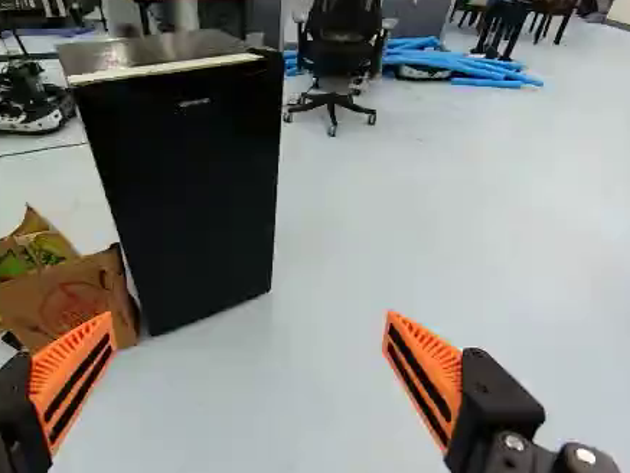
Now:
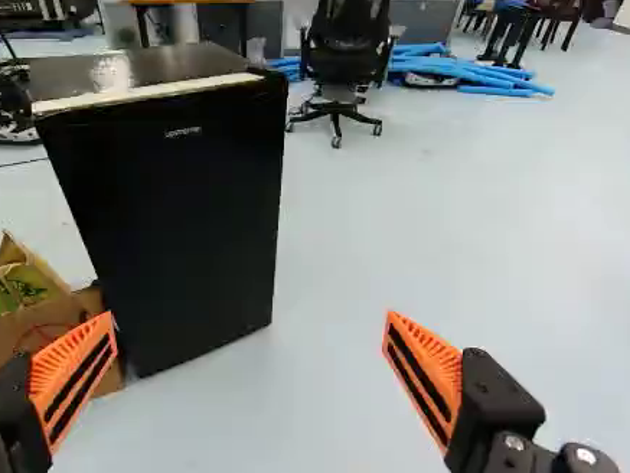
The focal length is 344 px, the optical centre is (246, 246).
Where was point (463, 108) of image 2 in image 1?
[457, 99]
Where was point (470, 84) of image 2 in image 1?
[463, 76]
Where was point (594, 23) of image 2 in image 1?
[587, 18]
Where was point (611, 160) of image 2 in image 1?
[596, 146]
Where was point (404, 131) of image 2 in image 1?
[398, 121]
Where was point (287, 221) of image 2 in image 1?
[285, 202]
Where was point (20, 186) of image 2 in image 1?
[33, 172]
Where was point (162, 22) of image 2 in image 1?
[163, 17]
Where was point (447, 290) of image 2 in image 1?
[433, 261]
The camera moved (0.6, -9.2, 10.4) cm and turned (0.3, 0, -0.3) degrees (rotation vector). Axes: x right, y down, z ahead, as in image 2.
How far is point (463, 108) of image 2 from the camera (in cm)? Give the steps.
Match in image 1: (457, 99)
Lens distortion: small
Corrected for the turn = (457, 99) rotated by (-0.3, 0, 0.3) degrees = (457, 102)
Shift in x = 457 − 463 = -6 px, too small to triangulate
Depth ≈ 269.9 cm
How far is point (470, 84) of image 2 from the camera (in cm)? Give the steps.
Match in image 1: (463, 76)
Lens distortion: small
Corrected for the turn = (463, 76) rotated by (-0.3, 0, 0.3) degrees = (463, 79)
Shift in x = 463 − 470 = -7 px, too small to triangulate
Depth ≈ 303.0 cm
